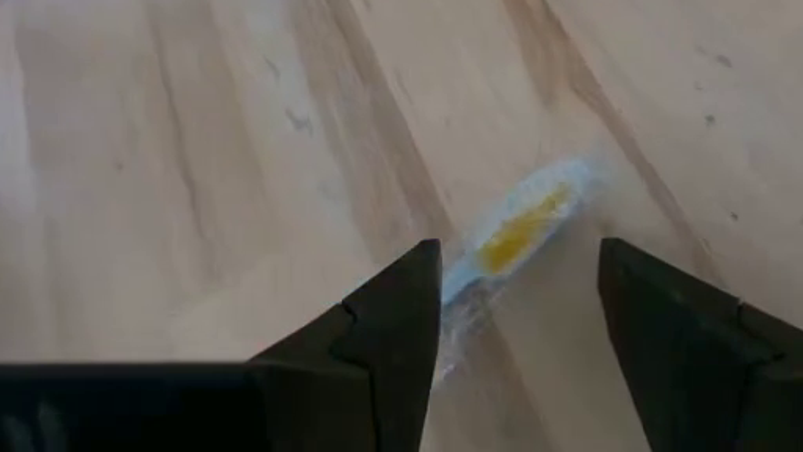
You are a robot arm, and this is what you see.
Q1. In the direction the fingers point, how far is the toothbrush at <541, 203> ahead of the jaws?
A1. 0.5in

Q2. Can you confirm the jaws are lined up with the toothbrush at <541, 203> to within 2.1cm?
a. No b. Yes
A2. b

